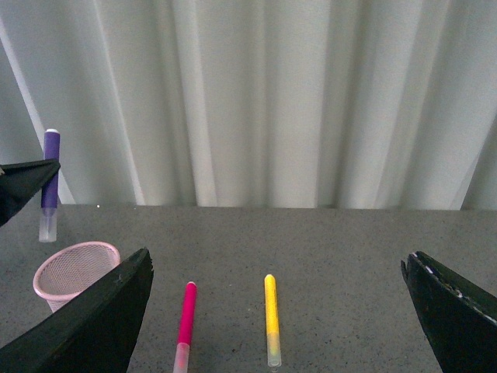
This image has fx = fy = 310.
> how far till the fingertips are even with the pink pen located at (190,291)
236 millimetres
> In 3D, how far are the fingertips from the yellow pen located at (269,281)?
369 millimetres
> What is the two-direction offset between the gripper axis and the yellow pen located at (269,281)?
Right: 22 millimetres, down: 272 millimetres
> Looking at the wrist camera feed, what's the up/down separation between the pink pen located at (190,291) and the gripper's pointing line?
Down: 280 millimetres
